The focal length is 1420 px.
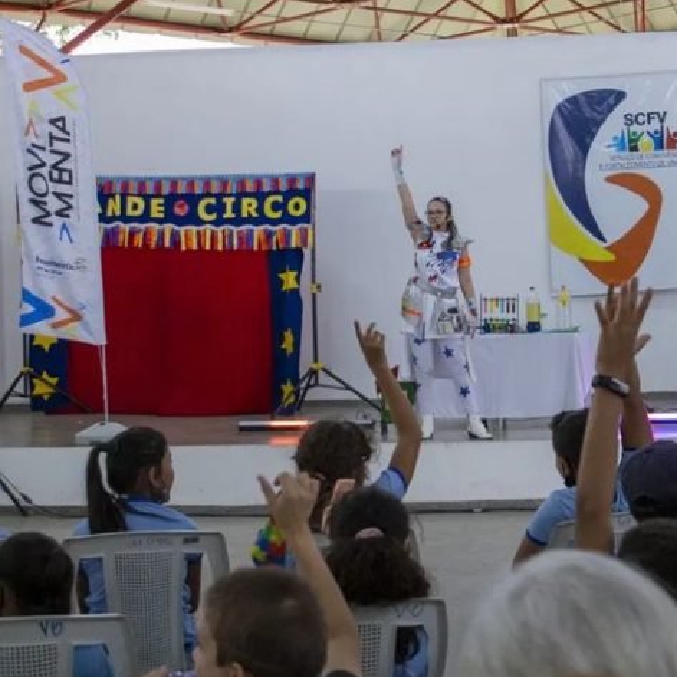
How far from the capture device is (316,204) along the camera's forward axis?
445 inches

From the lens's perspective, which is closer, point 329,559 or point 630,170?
point 329,559

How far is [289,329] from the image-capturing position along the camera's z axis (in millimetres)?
10802

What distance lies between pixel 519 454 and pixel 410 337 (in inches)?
46.0

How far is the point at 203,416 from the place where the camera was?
10807mm

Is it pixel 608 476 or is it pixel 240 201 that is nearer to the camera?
pixel 608 476

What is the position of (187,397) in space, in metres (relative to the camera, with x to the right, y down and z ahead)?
(-1.14, 0.44, 10.95)

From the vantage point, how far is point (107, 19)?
1557cm

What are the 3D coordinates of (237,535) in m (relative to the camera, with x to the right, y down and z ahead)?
(-0.55, 1.08, 7.95)

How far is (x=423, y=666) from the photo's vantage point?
10.1ft

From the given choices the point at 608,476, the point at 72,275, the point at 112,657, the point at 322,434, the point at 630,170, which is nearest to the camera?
the point at 608,476

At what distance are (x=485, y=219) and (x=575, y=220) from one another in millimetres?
715

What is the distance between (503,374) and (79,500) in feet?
8.97

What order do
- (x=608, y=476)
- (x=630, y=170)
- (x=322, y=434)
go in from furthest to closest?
(x=630, y=170) → (x=322, y=434) → (x=608, y=476)

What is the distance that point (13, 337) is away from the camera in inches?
448

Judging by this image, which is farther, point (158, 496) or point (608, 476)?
point (158, 496)

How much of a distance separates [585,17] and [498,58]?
932cm

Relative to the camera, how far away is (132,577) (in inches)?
150

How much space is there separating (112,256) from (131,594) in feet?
24.5

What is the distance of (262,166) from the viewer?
11.3 metres

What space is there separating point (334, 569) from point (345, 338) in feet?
27.3

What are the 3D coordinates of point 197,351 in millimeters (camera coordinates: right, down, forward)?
(-1067, 94, 10921)

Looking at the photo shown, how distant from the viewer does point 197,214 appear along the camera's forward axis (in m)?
11.0
